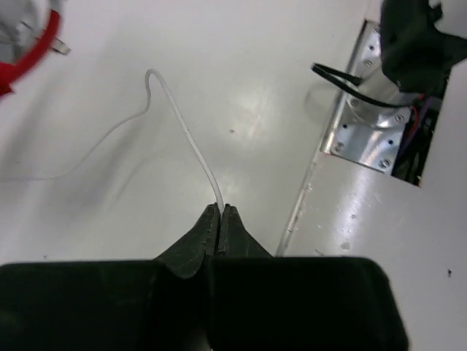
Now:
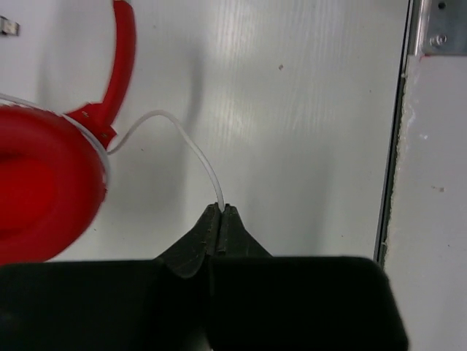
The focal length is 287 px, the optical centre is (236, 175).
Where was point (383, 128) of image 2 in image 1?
[291, 195]
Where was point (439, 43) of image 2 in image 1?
[338, 148]
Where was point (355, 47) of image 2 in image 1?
[286, 135]
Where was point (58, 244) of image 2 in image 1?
moved
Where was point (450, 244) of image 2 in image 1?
hidden
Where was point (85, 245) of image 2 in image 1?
[36, 212]
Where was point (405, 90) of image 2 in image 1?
[312, 173]
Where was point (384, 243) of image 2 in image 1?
hidden
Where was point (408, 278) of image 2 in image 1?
hidden
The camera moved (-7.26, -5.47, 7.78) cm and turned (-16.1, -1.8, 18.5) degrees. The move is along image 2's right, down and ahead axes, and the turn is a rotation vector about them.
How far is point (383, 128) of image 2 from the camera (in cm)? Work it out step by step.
In image 1: (291, 195)
Lens distortion: small
Corrected for the turn = (291, 195) rotated by (16.1, 1.8, -18.5) degrees = (292, 94)
Shift in x = 292 − 383 = -91 px
Pixels from centre = 292 − 236 = 56 px
Depth = (focal length × move right − pixels from centre × move ahead) ÷ shift = (287 × (-7.26) − 56 × 7.78) ÷ (-91) = (-2083.62 − 435.68) ÷ (-91) = -2519.3 ÷ (-91) = 27.7 cm
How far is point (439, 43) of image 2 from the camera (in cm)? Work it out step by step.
In image 1: (338, 148)
Lens distortion: small
Corrected for the turn = (338, 148) rotated by (16.1, 1.8, -18.5) degrees = (329, 26)
Shift in x = 329 − 439 = -110 px
Pixels from centre = 329 − 236 = 93 px
Depth = (focal length × move right − pixels from centre × move ahead) ÷ shift = (287 × (-7.26) − 93 × 7.78) ÷ (-110) = (-2083.62 − 723.54) ÷ (-110) = -2807.16 ÷ (-110) = 25.5 cm
